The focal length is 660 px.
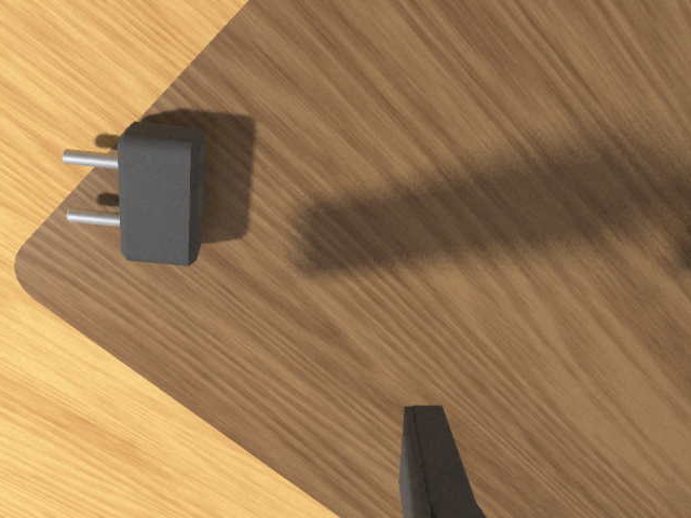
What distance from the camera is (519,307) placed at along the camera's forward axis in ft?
0.762

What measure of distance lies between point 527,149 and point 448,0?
0.168 feet

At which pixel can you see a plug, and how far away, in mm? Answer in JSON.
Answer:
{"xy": [152, 192], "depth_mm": 186}

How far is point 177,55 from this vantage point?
0.606 ft

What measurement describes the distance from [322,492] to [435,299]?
103 millimetres

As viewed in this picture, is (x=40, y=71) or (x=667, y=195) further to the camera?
(x=667, y=195)

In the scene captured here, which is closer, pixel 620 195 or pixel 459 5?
pixel 459 5

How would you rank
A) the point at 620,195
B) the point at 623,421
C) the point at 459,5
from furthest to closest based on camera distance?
the point at 623,421 → the point at 620,195 → the point at 459,5

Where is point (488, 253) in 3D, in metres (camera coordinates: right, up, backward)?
(0.047, 0.002, -0.221)

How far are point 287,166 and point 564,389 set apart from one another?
13.6cm

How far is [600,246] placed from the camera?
0.222 metres

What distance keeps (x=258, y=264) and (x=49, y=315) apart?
7.7 centimetres

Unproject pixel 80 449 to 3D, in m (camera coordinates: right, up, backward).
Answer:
(-0.105, -0.076, -0.256)

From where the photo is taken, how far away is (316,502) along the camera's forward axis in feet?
0.907

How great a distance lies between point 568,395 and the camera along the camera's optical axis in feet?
0.830

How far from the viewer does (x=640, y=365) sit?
0.247 m

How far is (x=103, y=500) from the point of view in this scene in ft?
0.888

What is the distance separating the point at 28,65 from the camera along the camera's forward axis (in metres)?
0.184
